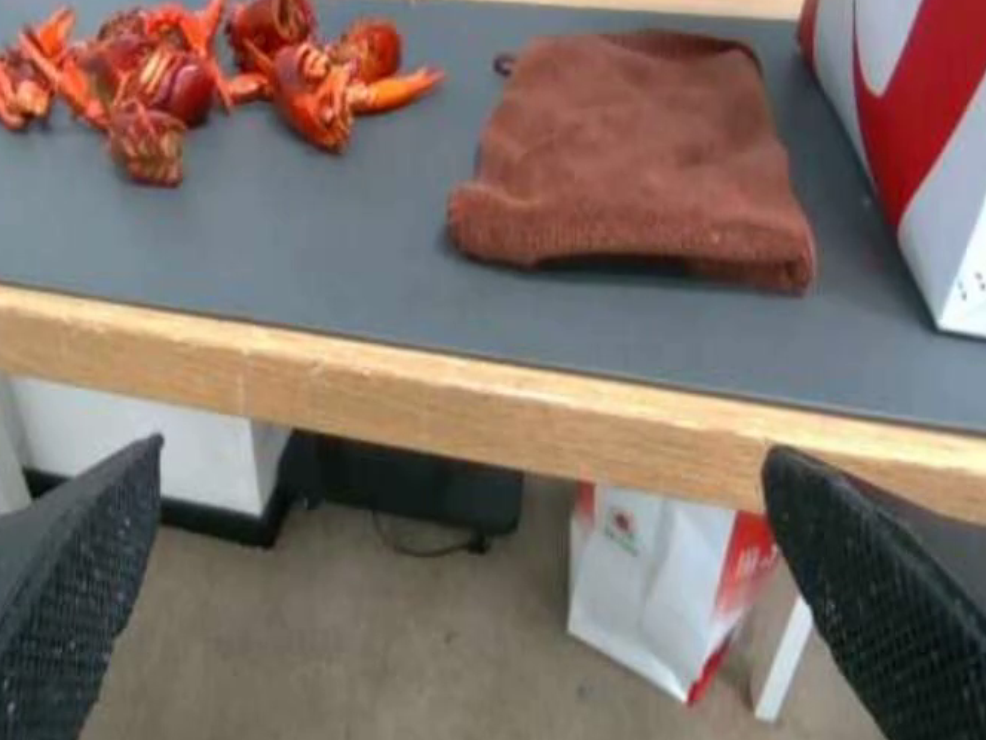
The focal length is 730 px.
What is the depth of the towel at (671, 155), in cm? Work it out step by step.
Physical span ≈ 12.9 cm
Edge pixels: (480, 138), (789, 166)
Apparent span = √((789 − 480)² + (166 − 138)²) = 310 px
Depth = focal length × physical span ÷ apparent span = 730 × 12.9 ÷ 310 = 30.4 cm
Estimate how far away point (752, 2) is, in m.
0.57
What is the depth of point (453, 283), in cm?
26.6
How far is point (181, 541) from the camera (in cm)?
135.1
